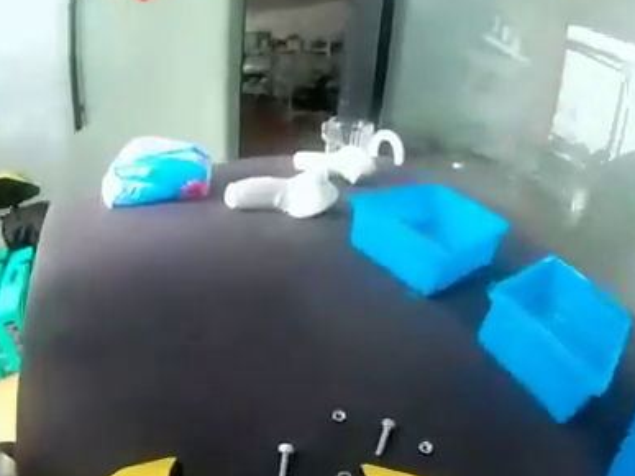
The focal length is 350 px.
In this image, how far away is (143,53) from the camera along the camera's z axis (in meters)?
1.22

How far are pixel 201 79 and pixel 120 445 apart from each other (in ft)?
5.13

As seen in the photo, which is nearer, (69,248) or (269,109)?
(69,248)

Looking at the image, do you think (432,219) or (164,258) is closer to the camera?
(164,258)

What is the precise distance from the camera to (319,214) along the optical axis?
1.423ft

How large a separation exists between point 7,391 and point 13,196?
119.8cm

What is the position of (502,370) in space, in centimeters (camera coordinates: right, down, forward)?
(15.1, 9.6, 23.5)

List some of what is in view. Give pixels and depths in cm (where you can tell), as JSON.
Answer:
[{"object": "screw", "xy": [283, 465], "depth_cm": 15.1}, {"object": "bins", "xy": [552, 327]}]

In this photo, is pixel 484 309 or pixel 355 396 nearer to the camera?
pixel 355 396

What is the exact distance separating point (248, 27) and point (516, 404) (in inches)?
62.25

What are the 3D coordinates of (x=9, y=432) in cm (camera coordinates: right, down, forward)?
(-100.5, 58.4, 66.1)

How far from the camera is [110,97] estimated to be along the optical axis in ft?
4.10

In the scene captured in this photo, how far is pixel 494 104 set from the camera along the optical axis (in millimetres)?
548

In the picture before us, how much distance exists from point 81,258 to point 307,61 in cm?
127.7

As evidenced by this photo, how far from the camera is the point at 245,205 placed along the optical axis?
1.360 ft

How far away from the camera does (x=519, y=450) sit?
171 mm

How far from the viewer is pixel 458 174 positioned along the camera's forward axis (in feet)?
2.15

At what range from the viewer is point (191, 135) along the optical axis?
1505 millimetres
